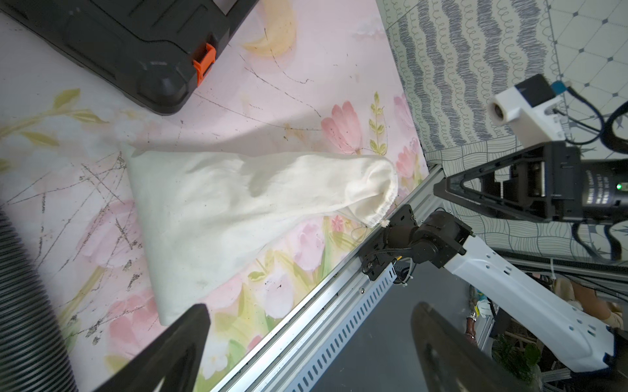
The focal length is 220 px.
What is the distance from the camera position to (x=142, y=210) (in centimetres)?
21.9

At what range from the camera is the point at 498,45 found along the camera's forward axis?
47.1 cm

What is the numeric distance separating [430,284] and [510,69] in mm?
504

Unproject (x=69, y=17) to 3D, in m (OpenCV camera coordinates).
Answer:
(-0.204, -0.138, 0.186)

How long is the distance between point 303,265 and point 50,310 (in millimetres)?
293

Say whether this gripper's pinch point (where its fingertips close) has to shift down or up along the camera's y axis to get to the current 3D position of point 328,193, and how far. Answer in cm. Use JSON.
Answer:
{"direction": "up", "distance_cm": 4.8}

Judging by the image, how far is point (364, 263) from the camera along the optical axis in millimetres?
450

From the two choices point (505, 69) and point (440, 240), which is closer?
point (440, 240)

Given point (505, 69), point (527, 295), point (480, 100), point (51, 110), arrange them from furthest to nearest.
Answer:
point (480, 100) > point (505, 69) > point (527, 295) > point (51, 110)

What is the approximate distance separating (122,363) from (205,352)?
0.087 m

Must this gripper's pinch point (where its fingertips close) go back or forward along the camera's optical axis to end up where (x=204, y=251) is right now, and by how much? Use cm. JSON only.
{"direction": "forward", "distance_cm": 12.4}

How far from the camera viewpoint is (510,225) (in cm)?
60.5

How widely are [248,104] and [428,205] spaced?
533 mm

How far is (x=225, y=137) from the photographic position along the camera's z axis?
326 millimetres

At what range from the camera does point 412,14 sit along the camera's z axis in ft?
1.849

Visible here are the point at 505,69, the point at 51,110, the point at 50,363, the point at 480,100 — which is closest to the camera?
the point at 50,363

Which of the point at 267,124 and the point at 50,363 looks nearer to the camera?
the point at 50,363

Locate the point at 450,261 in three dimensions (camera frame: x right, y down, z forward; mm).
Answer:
(233, 110, 364)

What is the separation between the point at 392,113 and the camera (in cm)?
55.2

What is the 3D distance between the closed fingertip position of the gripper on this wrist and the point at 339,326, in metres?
0.375

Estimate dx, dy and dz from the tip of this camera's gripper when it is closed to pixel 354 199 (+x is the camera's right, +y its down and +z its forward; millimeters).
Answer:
(51, -41, 162)

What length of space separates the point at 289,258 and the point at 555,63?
0.611 m

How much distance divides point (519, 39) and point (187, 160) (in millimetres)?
645

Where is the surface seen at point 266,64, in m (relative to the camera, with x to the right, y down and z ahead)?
(-0.073, -0.198, 0.368)

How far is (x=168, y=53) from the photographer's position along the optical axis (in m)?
0.222

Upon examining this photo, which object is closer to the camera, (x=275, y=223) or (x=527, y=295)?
(x=275, y=223)

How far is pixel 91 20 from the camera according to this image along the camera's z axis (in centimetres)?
19.2
